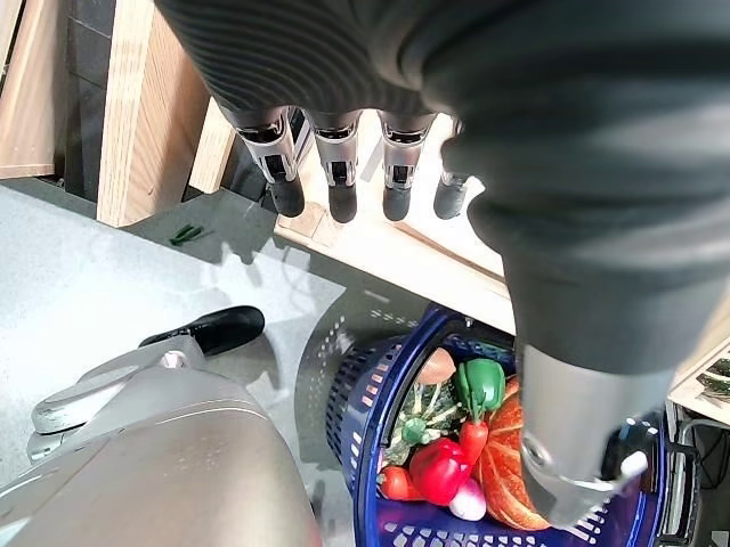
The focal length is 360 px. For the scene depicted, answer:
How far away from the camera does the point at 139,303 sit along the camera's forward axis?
0.602m

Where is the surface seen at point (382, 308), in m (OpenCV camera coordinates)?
(0.022, 0.028, 0.763)

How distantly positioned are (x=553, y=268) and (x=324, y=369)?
2.253 feet

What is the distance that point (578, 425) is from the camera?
0.235 ft

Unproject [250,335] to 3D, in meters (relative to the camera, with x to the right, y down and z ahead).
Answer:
(-0.215, 0.071, 0.630)

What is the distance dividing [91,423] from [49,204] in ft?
1.829

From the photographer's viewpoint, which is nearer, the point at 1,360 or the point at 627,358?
the point at 627,358

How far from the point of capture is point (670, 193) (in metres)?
0.048

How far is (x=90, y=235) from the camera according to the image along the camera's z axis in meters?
0.581

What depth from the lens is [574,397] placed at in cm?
7.0

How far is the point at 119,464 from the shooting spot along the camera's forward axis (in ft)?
0.484

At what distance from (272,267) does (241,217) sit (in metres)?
0.107

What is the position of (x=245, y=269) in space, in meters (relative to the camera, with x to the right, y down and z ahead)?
(-0.235, -0.048, 0.663)

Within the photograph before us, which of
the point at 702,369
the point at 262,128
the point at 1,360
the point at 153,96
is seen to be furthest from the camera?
the point at 1,360

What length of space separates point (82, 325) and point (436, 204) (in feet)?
2.123

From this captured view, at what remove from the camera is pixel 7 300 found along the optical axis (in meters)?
0.544

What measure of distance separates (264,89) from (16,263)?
70.3 cm

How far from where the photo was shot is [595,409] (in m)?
0.069

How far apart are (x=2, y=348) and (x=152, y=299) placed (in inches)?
8.48

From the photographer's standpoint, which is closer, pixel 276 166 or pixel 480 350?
pixel 276 166

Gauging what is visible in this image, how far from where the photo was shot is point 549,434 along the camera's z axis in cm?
7.7

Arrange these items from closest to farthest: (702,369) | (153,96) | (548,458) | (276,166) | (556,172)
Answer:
1. (556,172)
2. (548,458)
3. (276,166)
4. (153,96)
5. (702,369)

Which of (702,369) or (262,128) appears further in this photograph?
(702,369)
